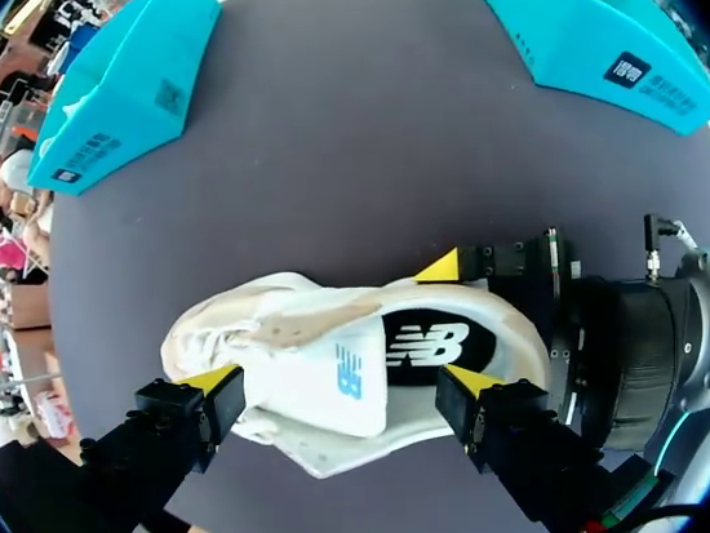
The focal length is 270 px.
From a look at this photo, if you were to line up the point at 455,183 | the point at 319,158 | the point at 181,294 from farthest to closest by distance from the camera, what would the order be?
1. the point at 181,294
2. the point at 319,158
3. the point at 455,183

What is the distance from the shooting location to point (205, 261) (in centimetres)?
24.6

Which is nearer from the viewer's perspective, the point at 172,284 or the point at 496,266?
the point at 496,266

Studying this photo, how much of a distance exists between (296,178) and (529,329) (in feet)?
0.70

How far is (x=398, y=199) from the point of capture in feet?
0.71

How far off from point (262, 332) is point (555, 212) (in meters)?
0.25

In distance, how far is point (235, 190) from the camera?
0.24 meters

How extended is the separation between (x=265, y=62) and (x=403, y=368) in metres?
0.35

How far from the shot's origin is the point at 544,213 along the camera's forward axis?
7.59 inches

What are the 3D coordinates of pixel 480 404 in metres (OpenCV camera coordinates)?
(0.040, 0.043, 0.071)

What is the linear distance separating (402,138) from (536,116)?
5.65 inches

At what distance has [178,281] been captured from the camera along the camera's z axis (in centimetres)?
25.3

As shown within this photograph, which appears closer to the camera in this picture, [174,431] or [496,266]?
[174,431]

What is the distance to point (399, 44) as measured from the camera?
218 millimetres

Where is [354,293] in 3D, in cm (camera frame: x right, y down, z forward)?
(0.0, 1.4, 14.2)

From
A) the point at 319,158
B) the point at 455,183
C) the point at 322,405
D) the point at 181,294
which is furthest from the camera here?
the point at 181,294

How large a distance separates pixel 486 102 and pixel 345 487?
40.5cm

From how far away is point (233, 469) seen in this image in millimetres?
239

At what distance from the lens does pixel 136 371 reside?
26.9 centimetres

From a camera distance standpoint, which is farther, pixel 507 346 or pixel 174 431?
pixel 507 346

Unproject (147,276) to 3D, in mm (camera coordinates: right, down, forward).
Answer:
(-251, 13, 263)

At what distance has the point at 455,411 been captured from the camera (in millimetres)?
89

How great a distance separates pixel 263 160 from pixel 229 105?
0.333 ft
